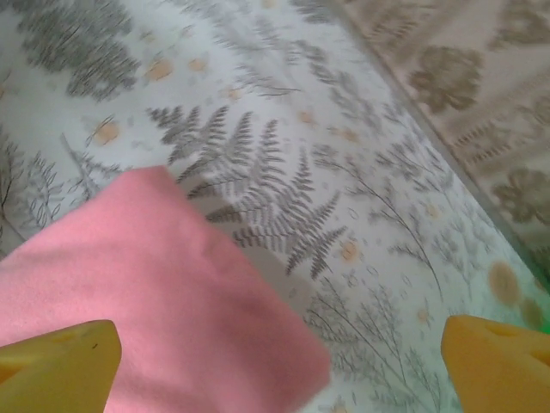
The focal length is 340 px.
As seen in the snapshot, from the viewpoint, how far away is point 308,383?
17.3 centimetres

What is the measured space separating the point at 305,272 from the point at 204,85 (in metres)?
0.15

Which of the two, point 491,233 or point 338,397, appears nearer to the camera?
point 338,397

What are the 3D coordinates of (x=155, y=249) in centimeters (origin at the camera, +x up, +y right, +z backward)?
(-2.1, -6.1, -16.7)

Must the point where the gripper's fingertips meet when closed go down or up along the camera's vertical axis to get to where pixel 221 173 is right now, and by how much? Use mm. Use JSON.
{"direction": "up", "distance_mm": 57}

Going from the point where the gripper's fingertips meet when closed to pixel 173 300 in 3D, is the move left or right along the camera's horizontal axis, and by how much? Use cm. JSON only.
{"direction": "left", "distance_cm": 5.2}

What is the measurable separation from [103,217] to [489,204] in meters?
0.34

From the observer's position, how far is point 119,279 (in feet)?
0.52

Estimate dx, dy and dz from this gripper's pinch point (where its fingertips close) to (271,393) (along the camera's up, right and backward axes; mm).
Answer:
(-57, -4, -71)

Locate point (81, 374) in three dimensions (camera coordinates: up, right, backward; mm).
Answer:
(-39, -46, -77)

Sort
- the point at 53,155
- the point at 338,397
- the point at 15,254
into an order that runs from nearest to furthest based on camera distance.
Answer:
1. the point at 15,254
2. the point at 53,155
3. the point at 338,397

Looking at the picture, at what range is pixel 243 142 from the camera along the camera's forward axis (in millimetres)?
237

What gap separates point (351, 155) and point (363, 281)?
10.0 centimetres

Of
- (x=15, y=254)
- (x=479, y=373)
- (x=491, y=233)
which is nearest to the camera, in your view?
(x=479, y=373)

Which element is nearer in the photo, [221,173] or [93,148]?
[93,148]

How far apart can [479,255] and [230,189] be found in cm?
23.1

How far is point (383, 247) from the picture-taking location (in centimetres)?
26.0

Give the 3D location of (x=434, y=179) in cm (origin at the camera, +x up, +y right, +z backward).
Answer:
(2.4, 14.2, -30.2)

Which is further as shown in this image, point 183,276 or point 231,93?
point 231,93

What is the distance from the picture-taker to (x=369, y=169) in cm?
27.6

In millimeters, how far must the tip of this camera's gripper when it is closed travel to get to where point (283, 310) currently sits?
91

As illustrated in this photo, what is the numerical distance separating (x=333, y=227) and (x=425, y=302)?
96mm

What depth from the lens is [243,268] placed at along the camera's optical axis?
0.597 feet

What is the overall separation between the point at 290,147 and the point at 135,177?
118 mm

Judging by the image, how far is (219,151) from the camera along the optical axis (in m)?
0.23

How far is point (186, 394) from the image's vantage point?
0.500ft

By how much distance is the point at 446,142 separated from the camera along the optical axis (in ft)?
1.09
